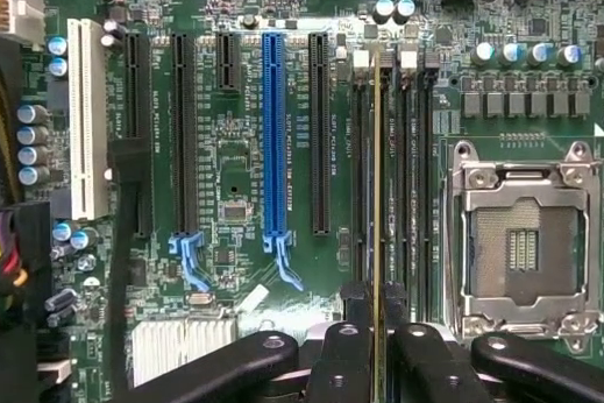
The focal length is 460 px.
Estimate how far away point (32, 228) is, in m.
0.194
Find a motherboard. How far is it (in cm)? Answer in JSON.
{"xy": [214, 86], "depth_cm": 21.1}
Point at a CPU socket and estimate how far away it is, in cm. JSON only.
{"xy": [523, 220], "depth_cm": 21.6}
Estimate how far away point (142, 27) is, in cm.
20.9
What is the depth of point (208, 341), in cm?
20.7
